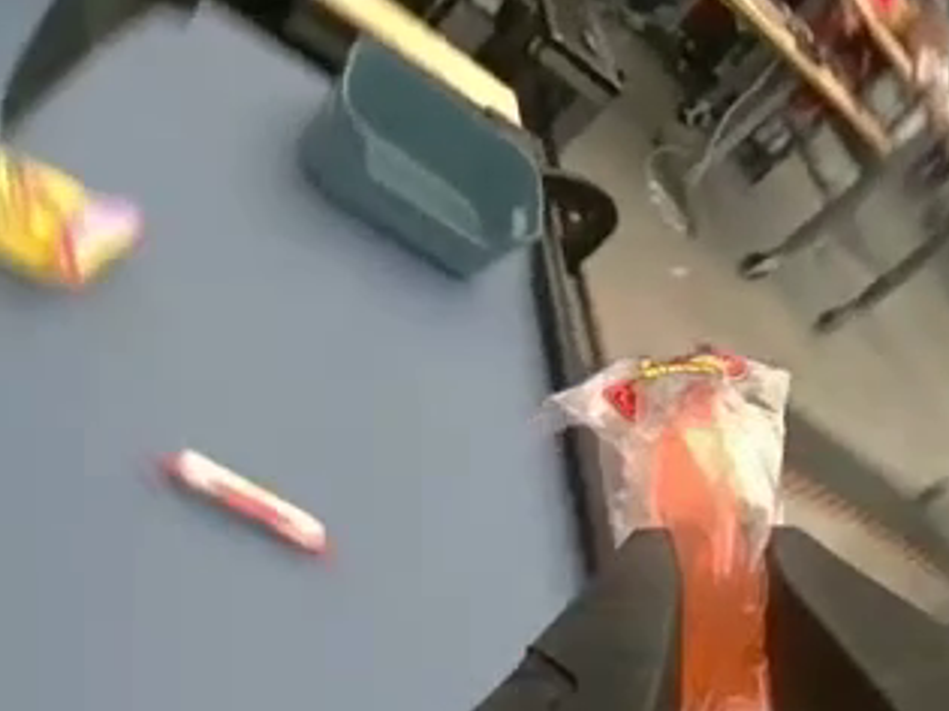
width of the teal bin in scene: 15.9 centimeters.
